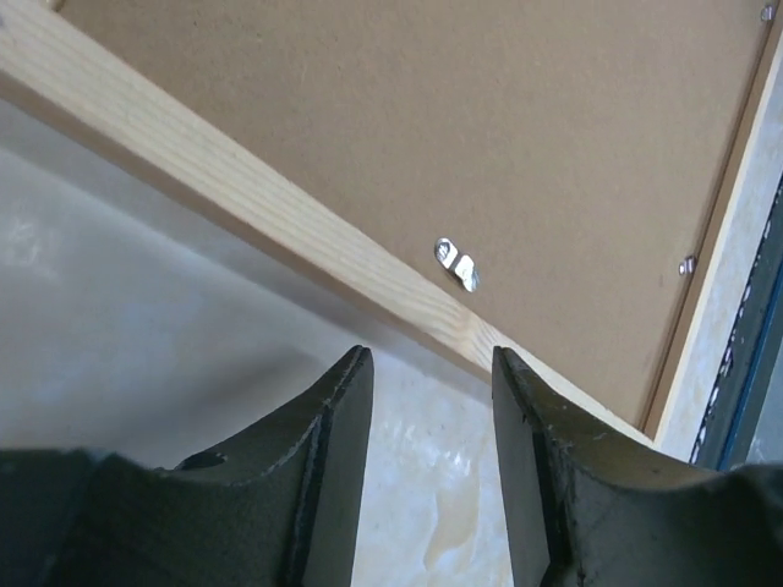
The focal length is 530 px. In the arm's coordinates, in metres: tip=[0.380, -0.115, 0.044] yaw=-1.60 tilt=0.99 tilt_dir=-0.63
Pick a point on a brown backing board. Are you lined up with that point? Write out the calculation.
Brown backing board: pixel (512, 127)
Where the gripper would land if lowered vertically: (373, 345)
Error right in the picture ≈ 0.063 m
Error up in the picture ≈ 0.076 m
Picture right, in the arm's axes = (cos(yaw), sin(yaw)) = (cos(-1.60), sin(-1.60)) = (-0.029, -1.000)
Picture up, in the arm's axes = (-sin(yaw), cos(yaw)) = (1.000, -0.029)
Move = error right · picture right + error up · picture up = 0.063 · (-0.029, -1.000) + 0.076 · (1.000, -0.029) = (0.074, -0.065) m
New position = tip + move = (0.380, -0.115) + (0.074, -0.065) = (0.454, -0.180) m
Length of the move = √(0.074² + (-0.065)²) = 0.098 m
Lined up (within 0.02 m)? 0.098 ≥ 0.02, so no
